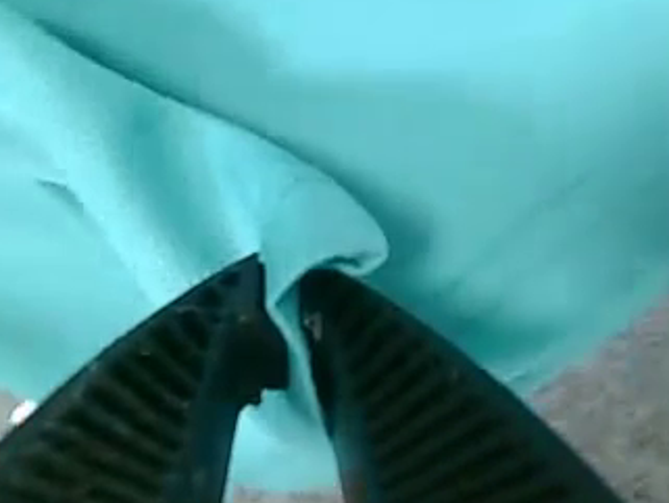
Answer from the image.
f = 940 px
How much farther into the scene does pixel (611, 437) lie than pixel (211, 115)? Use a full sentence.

Pixel (611, 437) is farther from the camera than pixel (211, 115) by 3.9 centimeters.

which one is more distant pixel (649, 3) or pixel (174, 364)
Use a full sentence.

When pixel (649, 3) and pixel (174, 364) are compared by camera distance, the farther is pixel (649, 3).

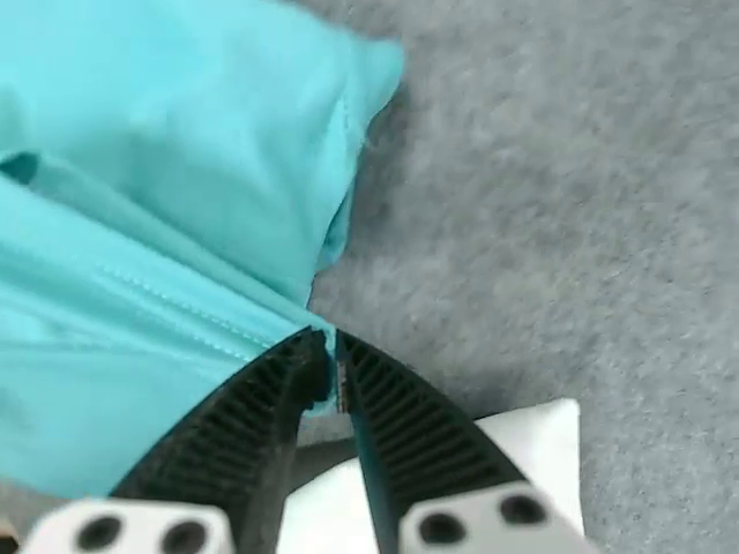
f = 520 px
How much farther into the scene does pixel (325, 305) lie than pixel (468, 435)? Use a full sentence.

Pixel (325, 305) is farther from the camera than pixel (468, 435) by 14.0 centimeters.

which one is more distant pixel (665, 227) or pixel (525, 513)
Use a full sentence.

When pixel (665, 227) and pixel (525, 513) are compared by camera distance, the farther is pixel (665, 227).

